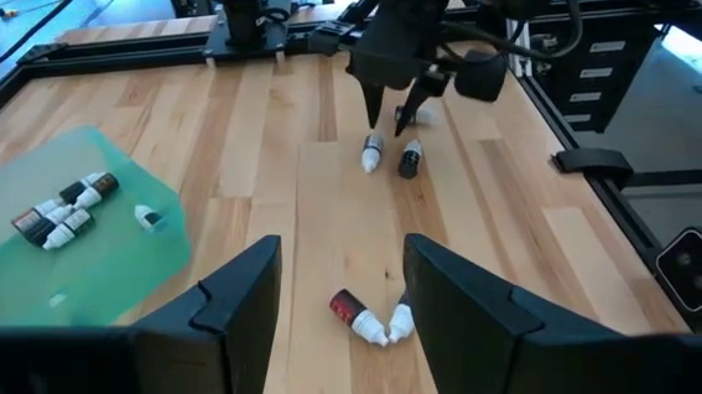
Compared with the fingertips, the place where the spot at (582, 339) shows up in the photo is lower.
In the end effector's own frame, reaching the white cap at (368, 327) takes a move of 3.1 cm to the right, 13.2 cm down and 13.0 cm forward.
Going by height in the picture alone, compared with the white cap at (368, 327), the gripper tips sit higher.
